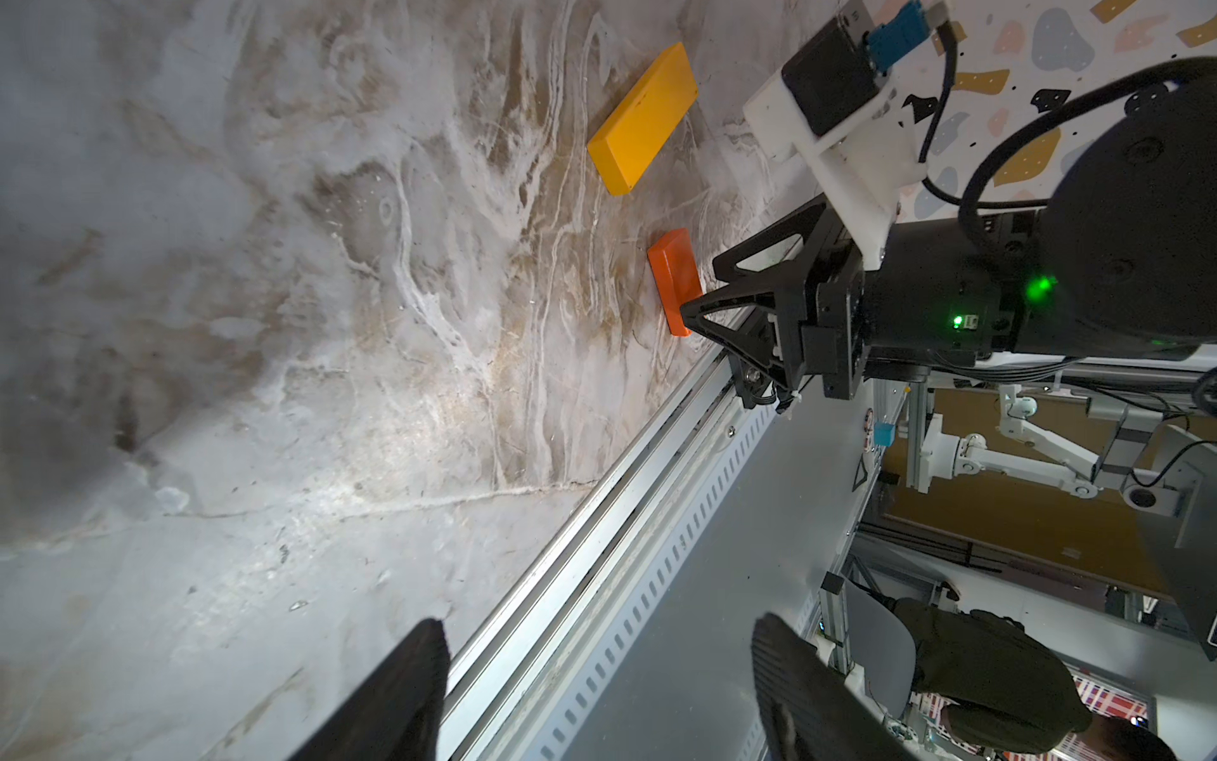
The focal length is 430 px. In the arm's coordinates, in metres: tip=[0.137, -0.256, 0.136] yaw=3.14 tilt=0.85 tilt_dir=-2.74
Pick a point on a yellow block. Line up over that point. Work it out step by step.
Yellow block: pixel (627, 144)
Where the gripper would land: (389, 487)
Gap right in the image ≈ 0.128 m
Gap up in the image ≈ 0.151 m
Image right, in the arm's axes = (cos(yaw), sin(yaw)) = (cos(3.14), sin(3.14)) = (-1.000, 0.002)
Image up, in the arm's axes = (-sin(yaw), cos(yaw)) = (-0.002, -1.000)
Move = gap right × image right + gap up × image up = 0.128 × (-1.000, 0.002) + 0.151 × (-0.002, -1.000) = (-0.128, -0.151) m
New position = tip + move = (0.137, -0.256) + (-0.128, -0.151) = (0.009, -0.407) m
Length of the move = √((-0.128)² + (-0.151)²) = 0.198 m
Already lined up (within 0.02 m)? 0.198 ≥ 0.02, so no
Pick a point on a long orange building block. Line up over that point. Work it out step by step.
Long orange building block: pixel (674, 265)
Where the gripper would land: (389, 487)
Gap right in the image ≈ 0.175 m
Gap up in the image ≈ 0.096 m
Image right, in the arm's axes = (cos(yaw), sin(yaw)) = (cos(3.14), sin(3.14)) = (-1.000, 0.002)
Image up, in the arm's axes = (-sin(yaw), cos(yaw)) = (-0.002, -1.000)
Move = gap right × image right + gap up × image up = 0.175 × (-1.000, 0.002) + 0.096 × (-0.002, -1.000) = (-0.175, -0.096) m
New position = tip + move = (0.137, -0.256) + (-0.175, -0.096) = (-0.038, -0.352) m
Length of the move = √((-0.175)² + (-0.096)²) = 0.200 m
Already lined up (within 0.02 m)? 0.200 ≥ 0.02, so no
